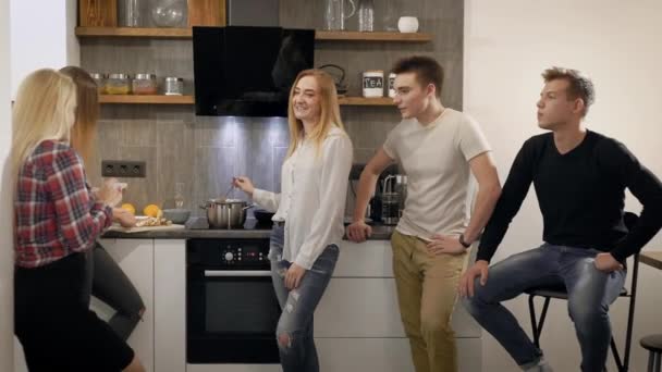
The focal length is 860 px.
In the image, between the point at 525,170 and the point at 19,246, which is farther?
the point at 525,170

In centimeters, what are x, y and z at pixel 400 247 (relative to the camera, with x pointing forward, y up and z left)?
(380, -27, -30)

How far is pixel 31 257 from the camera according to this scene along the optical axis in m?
2.75

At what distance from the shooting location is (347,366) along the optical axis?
412 centimetres

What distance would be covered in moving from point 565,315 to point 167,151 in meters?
2.27

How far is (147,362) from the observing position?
4.04 metres

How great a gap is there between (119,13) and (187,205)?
1074 millimetres

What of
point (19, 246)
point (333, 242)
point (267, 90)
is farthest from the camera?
point (267, 90)

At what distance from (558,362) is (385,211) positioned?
1200mm

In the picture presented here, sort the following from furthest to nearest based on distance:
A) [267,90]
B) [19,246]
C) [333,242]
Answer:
1. [267,90]
2. [333,242]
3. [19,246]

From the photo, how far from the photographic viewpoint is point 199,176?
183 inches

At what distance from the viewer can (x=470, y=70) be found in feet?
14.5

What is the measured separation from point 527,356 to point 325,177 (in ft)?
3.66

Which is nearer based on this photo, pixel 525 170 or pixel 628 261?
pixel 525 170

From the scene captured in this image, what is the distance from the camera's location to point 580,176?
3414 mm

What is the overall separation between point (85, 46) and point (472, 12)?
2.03 m

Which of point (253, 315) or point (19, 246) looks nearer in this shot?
point (19, 246)

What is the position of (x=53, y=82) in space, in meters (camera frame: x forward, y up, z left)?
(2.80, 0.34, 0.90)

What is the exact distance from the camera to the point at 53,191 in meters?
2.71

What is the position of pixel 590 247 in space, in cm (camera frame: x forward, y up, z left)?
(343, -24, -103)

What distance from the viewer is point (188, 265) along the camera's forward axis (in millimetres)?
4055

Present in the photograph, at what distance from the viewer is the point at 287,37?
425 centimetres

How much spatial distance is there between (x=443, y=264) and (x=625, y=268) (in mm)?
723
